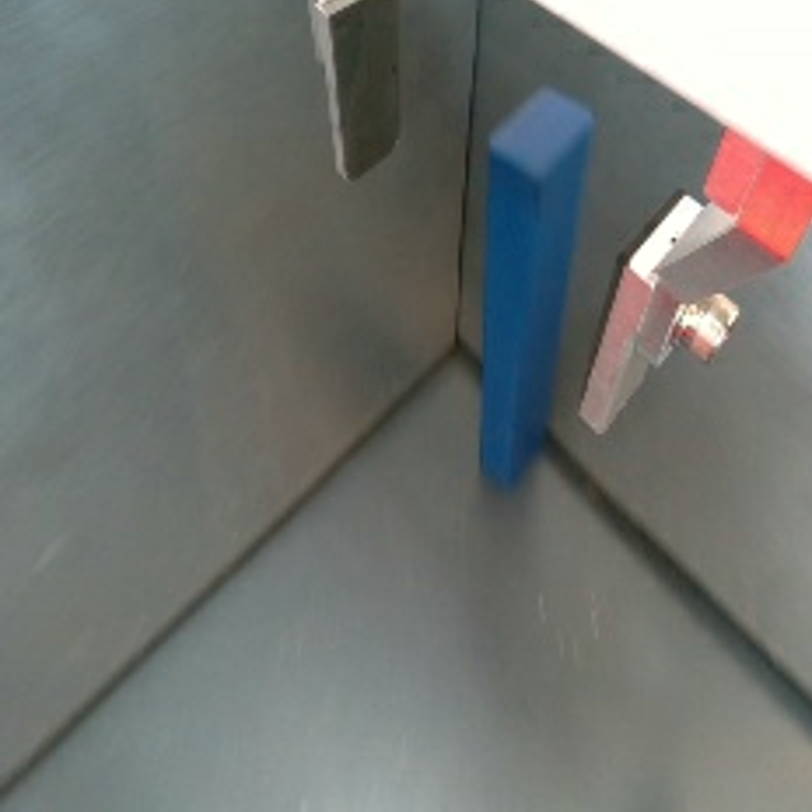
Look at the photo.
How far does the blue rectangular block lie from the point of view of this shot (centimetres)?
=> 17.1
